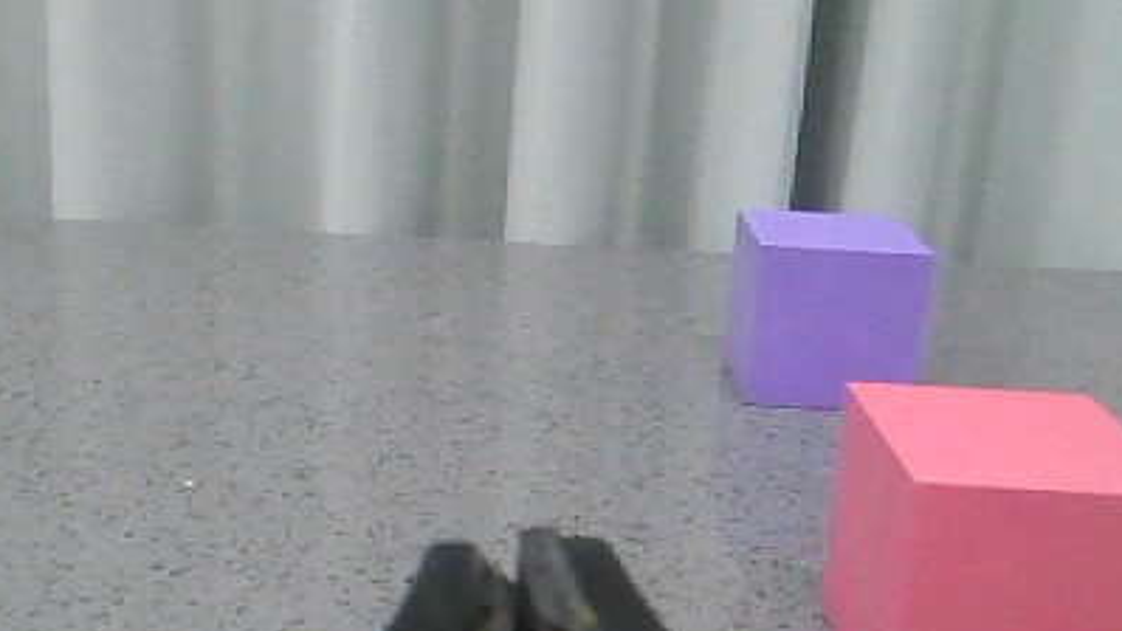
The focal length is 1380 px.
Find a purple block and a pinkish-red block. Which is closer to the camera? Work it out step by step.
Purple block: at (830, 283), depth ≈ 48.5 cm
Pinkish-red block: at (1010, 550), depth ≈ 28.9 cm
Compare the depths: 28.9 < 48.5
Answer: pinkish-red block
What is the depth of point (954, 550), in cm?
28.9
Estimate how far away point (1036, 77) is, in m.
0.731
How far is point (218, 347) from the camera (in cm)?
52.8
